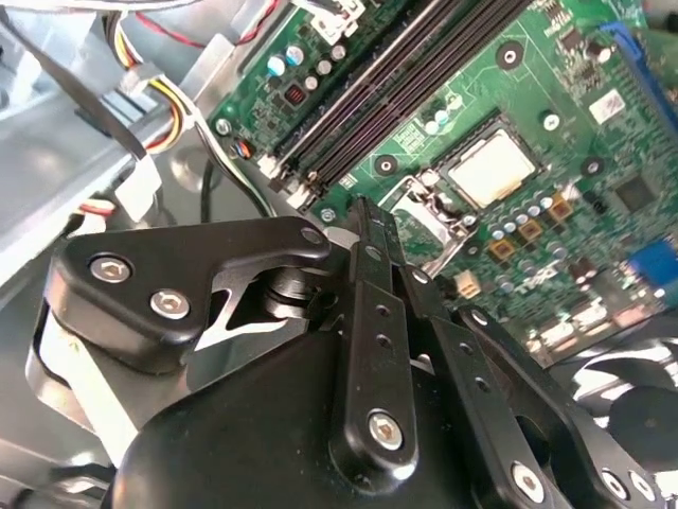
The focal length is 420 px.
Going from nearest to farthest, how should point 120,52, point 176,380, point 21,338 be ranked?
point 176,380
point 120,52
point 21,338

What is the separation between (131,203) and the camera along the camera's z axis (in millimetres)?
150

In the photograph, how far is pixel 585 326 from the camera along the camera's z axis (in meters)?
0.266

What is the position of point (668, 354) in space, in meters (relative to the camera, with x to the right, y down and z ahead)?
(0.158, 0.049, 0.198)

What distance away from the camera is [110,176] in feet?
0.465

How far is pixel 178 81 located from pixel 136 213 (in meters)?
0.093

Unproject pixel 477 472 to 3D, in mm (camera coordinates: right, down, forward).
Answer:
(23, 37, 69)

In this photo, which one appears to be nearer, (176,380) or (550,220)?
(176,380)

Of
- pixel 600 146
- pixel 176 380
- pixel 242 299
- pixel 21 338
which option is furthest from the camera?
pixel 600 146

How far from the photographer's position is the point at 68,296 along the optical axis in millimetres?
70

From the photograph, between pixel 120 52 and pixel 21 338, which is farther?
pixel 21 338

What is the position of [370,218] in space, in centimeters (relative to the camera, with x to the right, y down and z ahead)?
(1.2, -1.2, 15.5)

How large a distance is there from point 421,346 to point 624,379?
16.1cm

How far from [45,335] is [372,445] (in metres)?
0.064

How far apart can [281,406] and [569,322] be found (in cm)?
25.8

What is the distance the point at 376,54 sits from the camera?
0.167 metres

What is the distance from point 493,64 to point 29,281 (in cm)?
23.3

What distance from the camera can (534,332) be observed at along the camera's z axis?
281mm

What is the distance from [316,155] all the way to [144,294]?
15.3 centimetres

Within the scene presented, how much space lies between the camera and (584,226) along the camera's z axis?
0.234m

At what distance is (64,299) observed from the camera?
0.232 ft

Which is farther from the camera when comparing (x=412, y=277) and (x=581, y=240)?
(x=581, y=240)

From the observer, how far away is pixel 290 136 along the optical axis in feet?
0.676
